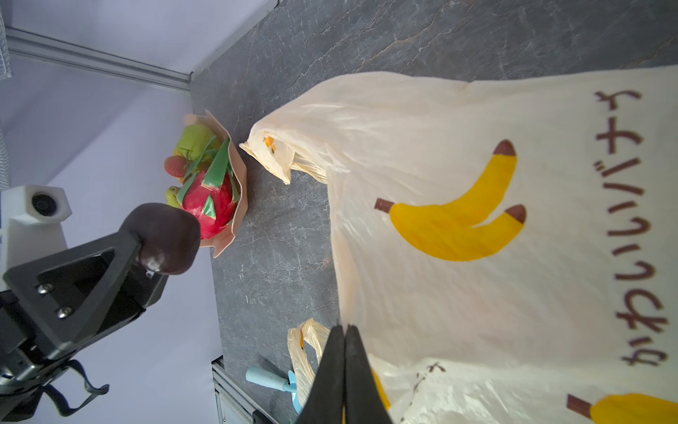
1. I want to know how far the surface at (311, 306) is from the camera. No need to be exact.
approx. 38 cm
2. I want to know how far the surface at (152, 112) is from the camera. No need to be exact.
approx. 57 cm
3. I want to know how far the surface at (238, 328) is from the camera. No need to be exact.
approx. 55 cm
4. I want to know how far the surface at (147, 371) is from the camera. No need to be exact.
approx. 56 cm
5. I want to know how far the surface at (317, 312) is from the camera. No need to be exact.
approx. 37 cm
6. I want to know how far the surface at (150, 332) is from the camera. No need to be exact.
approx. 56 cm
